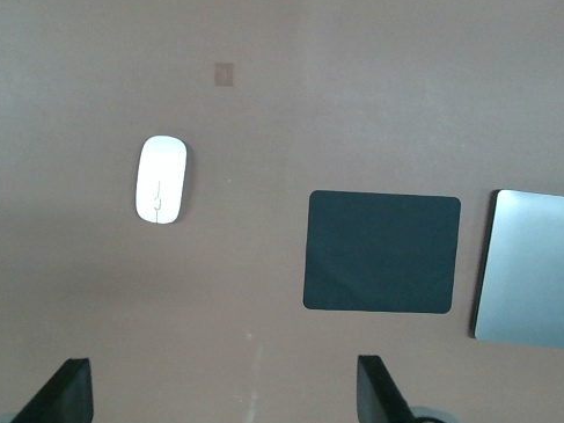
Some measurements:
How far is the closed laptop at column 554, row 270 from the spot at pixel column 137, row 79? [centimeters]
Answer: Straight line: 62.3cm.
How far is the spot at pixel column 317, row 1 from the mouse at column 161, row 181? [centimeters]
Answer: Straight line: 30.4cm.
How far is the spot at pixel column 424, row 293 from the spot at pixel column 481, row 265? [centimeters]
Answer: Straight line: 8.8cm.
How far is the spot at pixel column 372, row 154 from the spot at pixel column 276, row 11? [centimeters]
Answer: Straight line: 22.4cm.
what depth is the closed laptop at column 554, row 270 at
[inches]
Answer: 25.5in.
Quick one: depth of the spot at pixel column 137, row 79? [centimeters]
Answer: Roughly 55.7cm.
